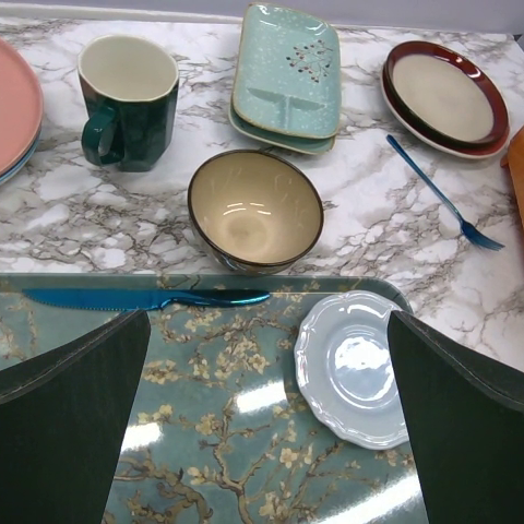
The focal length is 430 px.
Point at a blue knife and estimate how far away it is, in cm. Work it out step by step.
Location: (70, 297)
Endpoints: (33, 299), (263, 300)
Size in the image = sqrt((263 - 33)^2 + (300 - 299)^2) = 230 px
True size ≈ 20.3 cm
Distance = focal length * true size / size in the image = 430 * 20.3 / 230 = 38.0 cm
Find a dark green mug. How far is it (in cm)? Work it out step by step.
Location: (128, 75)
Endpoints: (128, 36), (128, 170)
Size in the image = 170 - 36 = 134 px
True size ≈ 12.5 cm
Distance = focal length * true size / size in the image = 430 * 12.5 / 134 = 40.1 cm
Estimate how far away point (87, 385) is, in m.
0.11
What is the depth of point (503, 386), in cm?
8.1
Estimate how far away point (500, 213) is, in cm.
58.9
